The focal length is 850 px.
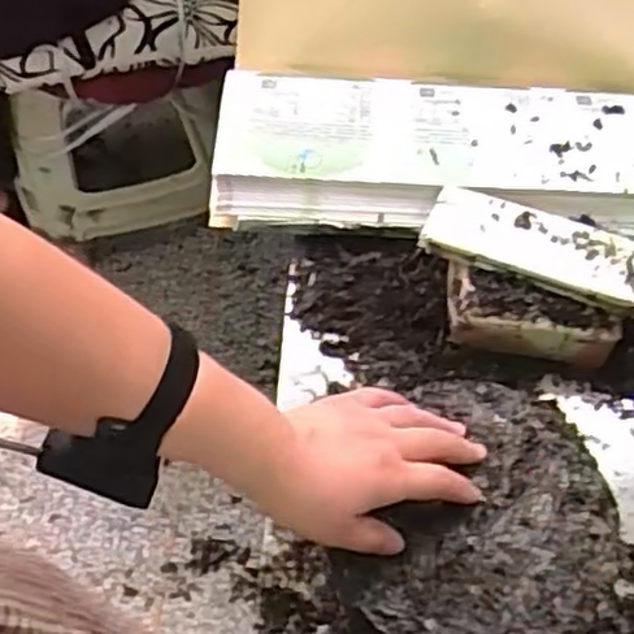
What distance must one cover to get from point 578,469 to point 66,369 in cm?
37.3

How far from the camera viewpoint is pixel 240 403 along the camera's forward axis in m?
0.508

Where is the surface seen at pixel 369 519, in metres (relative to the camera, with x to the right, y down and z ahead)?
(0.034, 0.127, 0.558)

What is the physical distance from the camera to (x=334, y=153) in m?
0.789

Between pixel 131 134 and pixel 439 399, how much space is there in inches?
46.71

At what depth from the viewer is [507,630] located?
570 mm

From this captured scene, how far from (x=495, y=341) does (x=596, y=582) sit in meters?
0.223

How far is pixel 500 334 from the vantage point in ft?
2.382

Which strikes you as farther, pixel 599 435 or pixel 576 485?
pixel 599 435

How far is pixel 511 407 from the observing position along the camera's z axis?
0.645 metres

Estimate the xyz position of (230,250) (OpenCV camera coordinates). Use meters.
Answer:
(-0.156, -0.123, 1.544)

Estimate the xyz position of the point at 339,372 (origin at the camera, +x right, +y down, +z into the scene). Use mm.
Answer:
(21, 48, 760)

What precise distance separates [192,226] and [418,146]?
0.811 meters

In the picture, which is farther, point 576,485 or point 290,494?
point 576,485

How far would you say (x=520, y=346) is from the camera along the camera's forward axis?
737 mm

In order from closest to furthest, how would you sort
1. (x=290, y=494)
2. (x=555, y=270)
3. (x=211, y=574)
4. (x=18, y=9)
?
1. (x=290, y=494)
2. (x=555, y=270)
3. (x=18, y=9)
4. (x=211, y=574)

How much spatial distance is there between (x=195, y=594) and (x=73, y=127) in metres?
0.705

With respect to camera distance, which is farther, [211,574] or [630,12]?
[211,574]

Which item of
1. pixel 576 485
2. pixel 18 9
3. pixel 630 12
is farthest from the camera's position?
pixel 18 9

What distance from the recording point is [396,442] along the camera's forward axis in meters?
0.576

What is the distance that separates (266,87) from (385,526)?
446mm

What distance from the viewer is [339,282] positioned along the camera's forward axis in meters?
0.794

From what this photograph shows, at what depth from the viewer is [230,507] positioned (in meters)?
1.328
